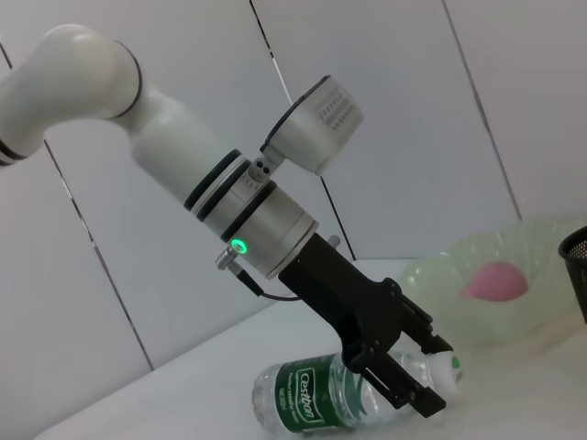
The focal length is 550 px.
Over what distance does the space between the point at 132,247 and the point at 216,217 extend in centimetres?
52.2

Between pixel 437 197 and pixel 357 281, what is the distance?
1.317 ft

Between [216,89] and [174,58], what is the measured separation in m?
0.081

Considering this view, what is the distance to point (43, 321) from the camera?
2.669 feet

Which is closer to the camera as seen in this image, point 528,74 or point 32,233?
point 528,74

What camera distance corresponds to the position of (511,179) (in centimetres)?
65.3

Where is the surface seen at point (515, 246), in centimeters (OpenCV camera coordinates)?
(22.7, 2.6, 59.1)

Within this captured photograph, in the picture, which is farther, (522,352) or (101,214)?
(101,214)

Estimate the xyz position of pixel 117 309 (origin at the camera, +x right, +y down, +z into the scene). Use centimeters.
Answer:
(-27.9, 13.6, 85.8)

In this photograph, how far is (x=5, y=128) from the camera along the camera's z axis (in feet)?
1.311

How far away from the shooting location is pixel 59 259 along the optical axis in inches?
32.43

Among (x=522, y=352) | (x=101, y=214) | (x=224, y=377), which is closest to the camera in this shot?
(x=522, y=352)

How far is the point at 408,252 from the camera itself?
0.880 metres

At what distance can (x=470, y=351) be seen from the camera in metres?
0.507

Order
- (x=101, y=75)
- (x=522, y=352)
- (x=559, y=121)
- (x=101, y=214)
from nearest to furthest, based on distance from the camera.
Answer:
(x=101, y=75) < (x=522, y=352) < (x=559, y=121) < (x=101, y=214)

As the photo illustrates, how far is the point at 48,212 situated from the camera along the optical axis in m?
0.817

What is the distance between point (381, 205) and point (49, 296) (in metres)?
0.518

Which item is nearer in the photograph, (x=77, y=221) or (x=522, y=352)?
(x=522, y=352)

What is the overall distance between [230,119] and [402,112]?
0.309m

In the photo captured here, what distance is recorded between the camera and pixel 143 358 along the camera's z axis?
87.4cm

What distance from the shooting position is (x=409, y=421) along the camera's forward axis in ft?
1.422

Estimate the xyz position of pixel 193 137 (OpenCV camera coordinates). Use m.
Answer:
(-0.075, -0.060, 0.393)

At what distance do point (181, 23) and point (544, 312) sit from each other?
695mm
